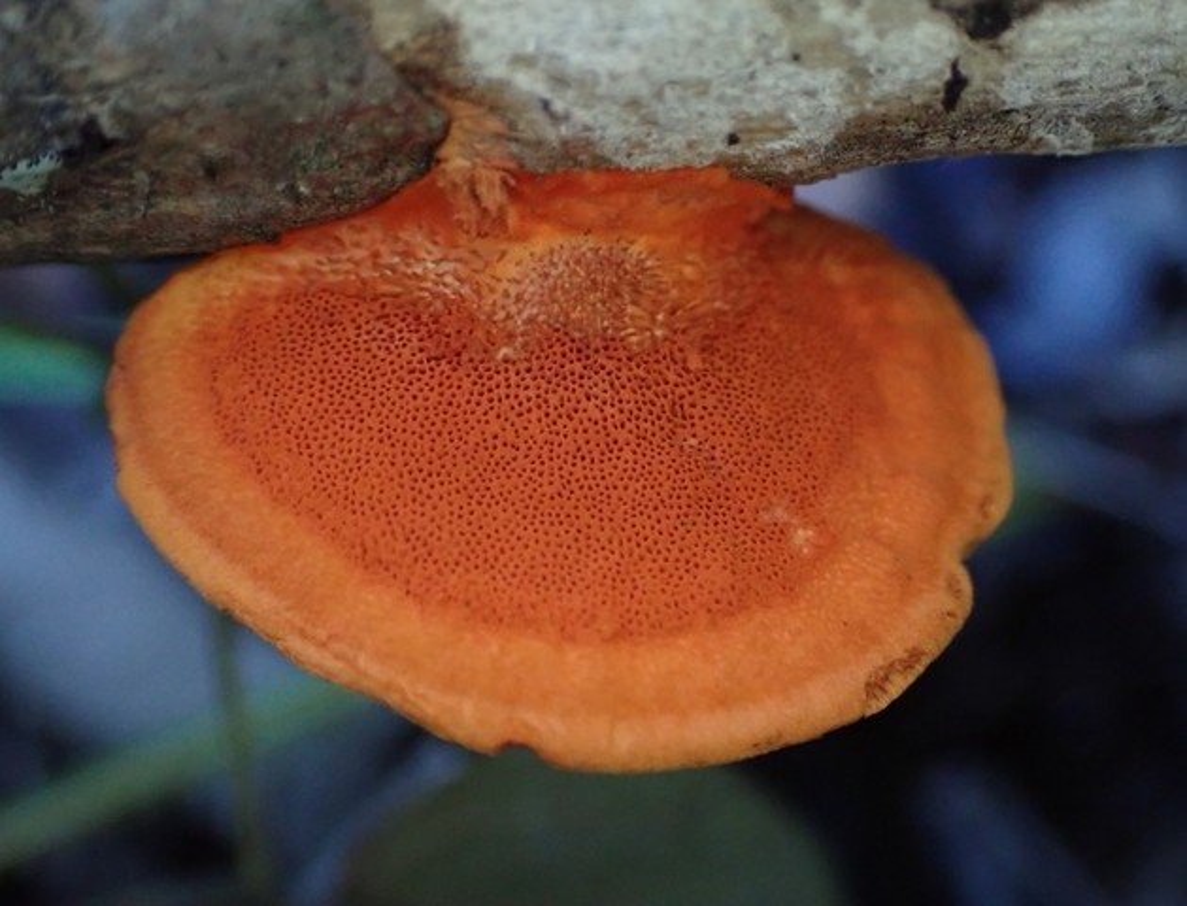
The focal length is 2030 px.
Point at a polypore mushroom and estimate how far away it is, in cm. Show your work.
Position in the image: (578, 463)
Edge pixels: (117, 418), (1008, 493)
Apparent size = √((1008 − 117)² + (493 − 418)²) = 894 px
Real size ≈ 3.2 cm
Distance from the camera = focal length × real size / apparent size = 2030 × 3.2 / 894 = 7.3 cm
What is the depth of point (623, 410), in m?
0.073
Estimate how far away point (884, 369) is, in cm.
8.0
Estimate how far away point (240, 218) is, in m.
0.069
